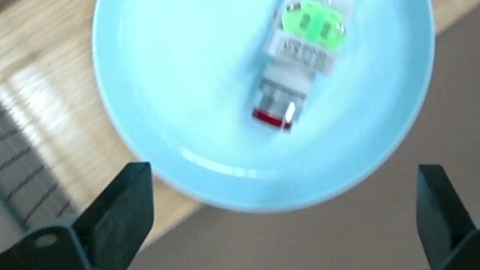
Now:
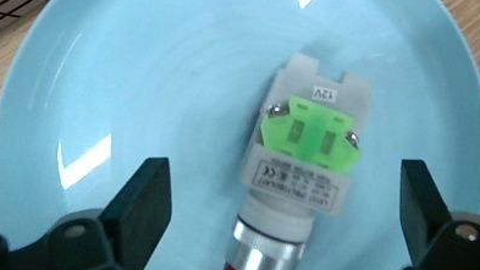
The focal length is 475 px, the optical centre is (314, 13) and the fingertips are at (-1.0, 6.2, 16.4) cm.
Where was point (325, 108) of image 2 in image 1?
[324, 7]
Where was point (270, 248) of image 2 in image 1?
[285, 98]
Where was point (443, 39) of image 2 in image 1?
out of view
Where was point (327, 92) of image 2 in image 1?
out of view
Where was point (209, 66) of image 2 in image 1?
out of view
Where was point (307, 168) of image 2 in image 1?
[312, 45]
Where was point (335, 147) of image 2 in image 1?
[330, 33]
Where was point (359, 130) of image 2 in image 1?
[346, 24]
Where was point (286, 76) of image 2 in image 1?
out of view
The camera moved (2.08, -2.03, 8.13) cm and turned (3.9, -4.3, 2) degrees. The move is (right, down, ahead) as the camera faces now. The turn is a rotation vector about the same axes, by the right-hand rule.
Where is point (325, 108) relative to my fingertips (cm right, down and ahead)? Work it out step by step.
Same point in image 1: (324, 7)
Lens distortion: small
Corrected for the turn = (324, 7) rotated by (-3.9, 4.3, -2) degrees = (360, 38)
Disparity in y = 38 − 108 = -70 px
Pixels from centre = 38 − 13 = 25 px
Depth = (focal length × move down − pixels from centre × move ahead) / disparity = (475 × (-2.03) − 25 × 8.13) / (-70) = (-964.25 − 203.25) / (-70) = -1167.5 / (-70) = 16.7 cm
Right of the camera = (x − centre x) × depth / focal length = (325 − 314) × 16.7 / 475 = 0.4 cm
Down from the camera = (y − centre y) × depth / focal length = (108 − 13) × 16.7 / 475 = 3.3 cm
From the fingertips = (right, down, depth) − fingertips = (0.4, 3.3, 16.7) − (-1.0, 6.2, 16.4) = (1.4, -2.9, 0.3) cm
Between the fingers? no
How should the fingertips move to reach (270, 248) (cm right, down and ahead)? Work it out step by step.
Same point in image 1: (285, 98)
Lens distortion: small
Corrected for the turn = (285, 98) rotated by (-3.9, 4.3, -2) degrees = (324, 132)
Disparity in y = 132 − 248 = -116 px
Pixels from centre = 132 − 13 = 119 px
Depth = (focal length × move down − pixels from centre × move ahead) / disparity = (475 × (-2.03) − 119 × 8.13) / (-116) = (-964.25 − 967.47) / (-116) = -1931.72 / (-116) = 16.7 cm
Right of the camera = (x − centre x) × depth / focal length = (270 − 314) × 16.7 / 475 = -1.5 cm
Down from the camera = (y − centre y) × depth / focal length = (248 − 13) × 16.7 / 475 = 8.3 cm
From the fingertips = (right, down, depth) − fingertips = (-1.5, 8.3, 16.7) − (-1.0, 6.2, 16.4) = (-0.5, 2.1, 0.3) cm
Between the fingers? no
